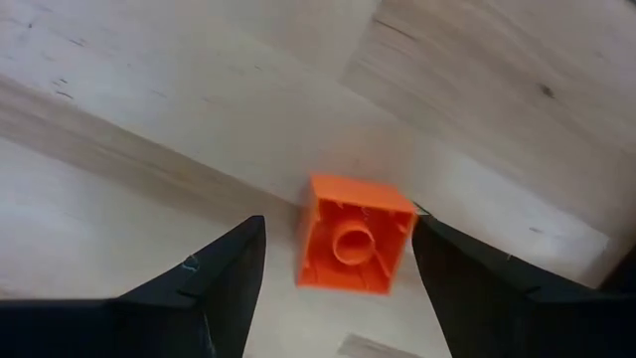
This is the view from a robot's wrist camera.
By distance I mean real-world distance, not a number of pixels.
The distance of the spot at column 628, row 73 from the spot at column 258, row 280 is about 15 centimetres.
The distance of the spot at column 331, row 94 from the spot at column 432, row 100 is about 4 centimetres.
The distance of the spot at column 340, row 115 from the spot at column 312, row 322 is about 9 centimetres.
